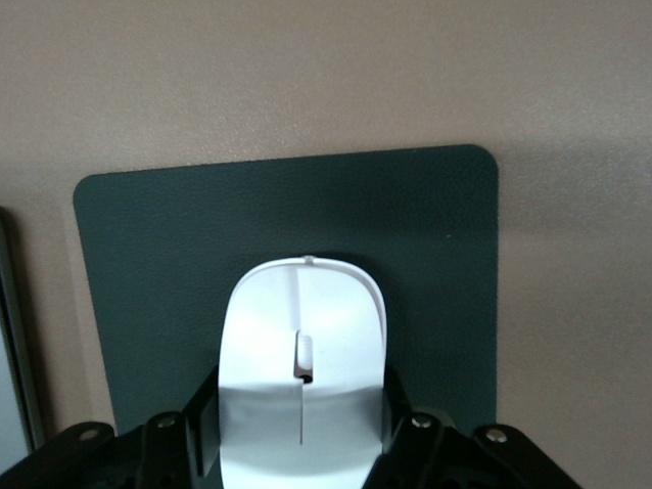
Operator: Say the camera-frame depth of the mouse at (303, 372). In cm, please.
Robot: 13.1 cm, roughly.
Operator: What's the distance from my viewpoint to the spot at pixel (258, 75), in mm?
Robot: 141 mm.
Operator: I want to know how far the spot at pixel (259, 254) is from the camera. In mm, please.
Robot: I'd say 152 mm.
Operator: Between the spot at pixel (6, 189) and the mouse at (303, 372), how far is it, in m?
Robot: Just about 0.136 m.
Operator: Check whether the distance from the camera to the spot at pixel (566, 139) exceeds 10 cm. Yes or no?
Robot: Yes.
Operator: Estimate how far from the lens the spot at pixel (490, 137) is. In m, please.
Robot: 0.140 m.
